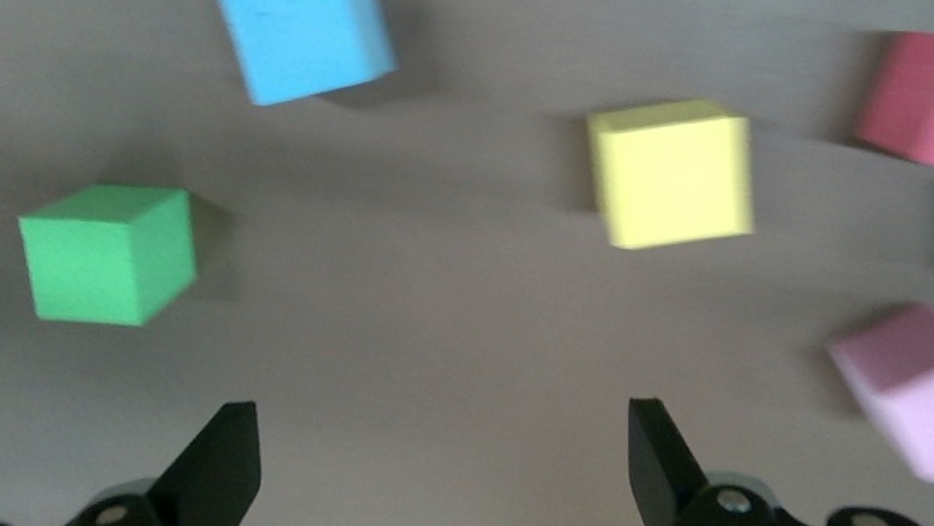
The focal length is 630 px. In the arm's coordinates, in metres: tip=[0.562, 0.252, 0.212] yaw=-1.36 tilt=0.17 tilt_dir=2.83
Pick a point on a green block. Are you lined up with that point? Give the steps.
Green block: pixel (111, 256)
Where the gripper would land: (493, 189)
Offset right in the picture: about -0.198 m
Offset up in the picture: about -0.021 m
Picture right, in the arm's axes = (cos(yaw), sin(yaw)) = (cos(-1.36), sin(-1.36)) = (0.209, -0.978)
Picture up, in the arm's axes = (-sin(yaw), cos(yaw)) = (0.978, 0.209)
Move = offset right * picture right + offset up * picture up = -0.198 * (0.209, -0.978) + (-0.021) * (0.978, 0.209) = (-0.062, 0.189) m
Goal = tip + move = (0.562, 0.252) + (-0.062, 0.189) = (0.500, 0.441) m
Distance to move = sqrt((-0.062)^2 + 0.189^2) = 0.199 m
Lined up (within 0.02 m)? 0.199 >= 0.02, so no
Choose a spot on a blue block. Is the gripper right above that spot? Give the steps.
Blue block: pixel (306, 20)
Where the gripper would land: (493, 189)
Offset right in the picture: about -0.085 m
Offset up in the picture: about 0.098 m
Picture right, in the arm's axes = (cos(yaw), sin(yaw)) = (cos(-1.36), sin(-1.36)) = (0.209, -0.978)
Picture up, in the arm's axes = (-sin(yaw), cos(yaw)) = (0.978, 0.209)
Move = offset right * picture right + offset up * picture up = -0.085 * (0.209, -0.978) + 0.098 * (0.978, 0.209) = (0.078, 0.104) m
Goal = tip + move = (0.562, 0.252) + (0.078, 0.104) = (0.640, 0.356) m
Distance to move = sqrt(0.078^2 + 0.104^2) = 0.130 m
Lined up (within 0.02 m)? 0.130 >= 0.02, so no
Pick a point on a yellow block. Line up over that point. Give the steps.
Yellow block: pixel (671, 162)
Where the gripper would land: (493, 189)
Offset right in the picture: about 0.089 m
Offset up in the picture: about 0.031 m
Picture right, in the arm's axes = (cos(yaw), sin(yaw)) = (cos(-1.36), sin(-1.36)) = (0.209, -0.978)
Picture up, in the arm's axes = (-sin(yaw), cos(yaw)) = (0.978, 0.209)
Move = offset right * picture right + offset up * picture up = 0.089 * (0.209, -0.978) + 0.031 * (0.978, 0.209) = (0.049, -0.081) m
Goal = tip + move = (0.562, 0.252) + (0.049, -0.081) = (0.611, 0.171) m
Distance to move = sqrt(0.049^2 + (-0.081)^2) = 0.095 m
Lined up before the move (within 0.02 m)? 0.095 >= 0.02, so no
